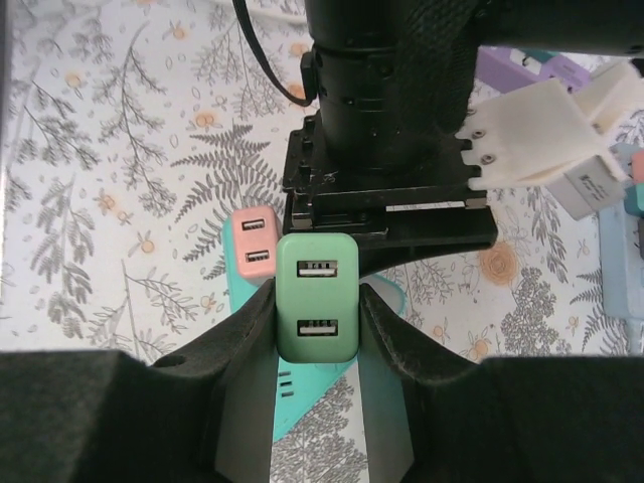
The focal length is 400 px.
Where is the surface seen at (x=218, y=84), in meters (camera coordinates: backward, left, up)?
(-0.321, 0.086, 0.127)

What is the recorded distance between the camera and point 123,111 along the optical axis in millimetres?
296

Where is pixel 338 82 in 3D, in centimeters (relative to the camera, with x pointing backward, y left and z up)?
(-15.1, -0.6, 6.0)

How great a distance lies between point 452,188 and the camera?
0.171 meters

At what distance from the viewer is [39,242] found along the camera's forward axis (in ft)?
0.861

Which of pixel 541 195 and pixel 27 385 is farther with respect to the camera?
pixel 541 195

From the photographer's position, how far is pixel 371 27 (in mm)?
130

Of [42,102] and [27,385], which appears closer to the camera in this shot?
[27,385]

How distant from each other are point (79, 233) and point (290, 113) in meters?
0.184

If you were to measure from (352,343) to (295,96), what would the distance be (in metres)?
0.289

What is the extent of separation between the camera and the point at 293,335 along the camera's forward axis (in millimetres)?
92

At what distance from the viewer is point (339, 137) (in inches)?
6.77

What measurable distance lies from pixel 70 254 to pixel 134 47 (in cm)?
16.8

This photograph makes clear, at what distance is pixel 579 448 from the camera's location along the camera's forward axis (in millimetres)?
30

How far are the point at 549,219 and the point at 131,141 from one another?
0.377 meters

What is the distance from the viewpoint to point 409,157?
0.171 metres

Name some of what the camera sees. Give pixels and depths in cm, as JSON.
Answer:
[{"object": "green plug", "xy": [318, 297], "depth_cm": 12.0}]

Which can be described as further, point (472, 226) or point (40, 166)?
point (40, 166)
